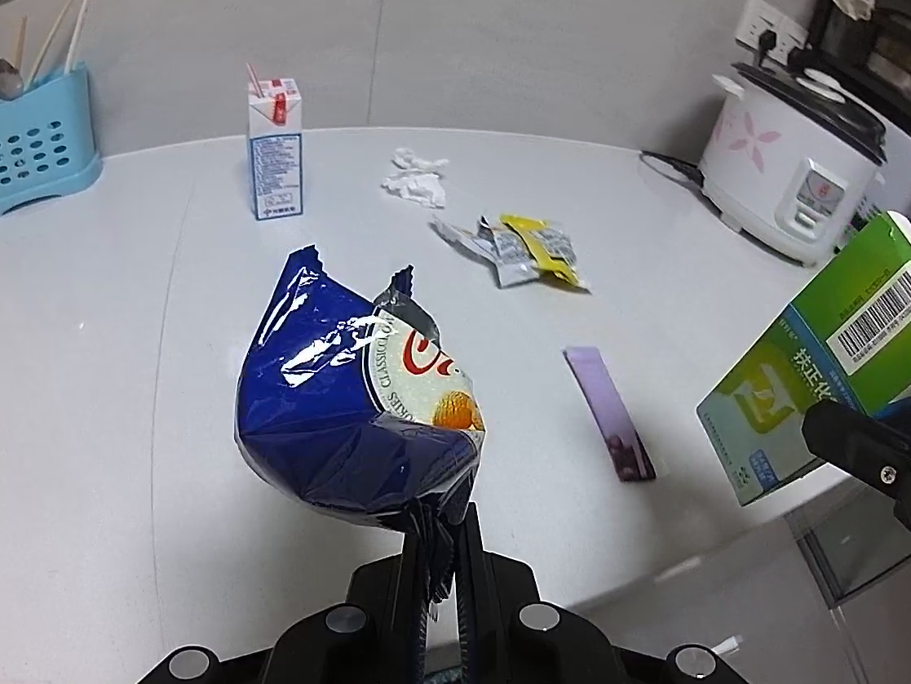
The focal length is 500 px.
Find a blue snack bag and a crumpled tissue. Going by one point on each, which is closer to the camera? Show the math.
Blue snack bag: pixel (346, 408), depth ≈ 10.0 cm
Crumpled tissue: pixel (415, 179), depth ≈ 43.6 cm
Depths: 10.0 < 43.6
Closer to the camera: blue snack bag
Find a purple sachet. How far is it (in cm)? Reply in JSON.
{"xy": [611, 412], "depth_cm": 30.7}
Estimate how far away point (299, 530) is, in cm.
23.0
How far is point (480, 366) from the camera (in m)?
0.32
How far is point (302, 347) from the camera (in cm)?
10.5
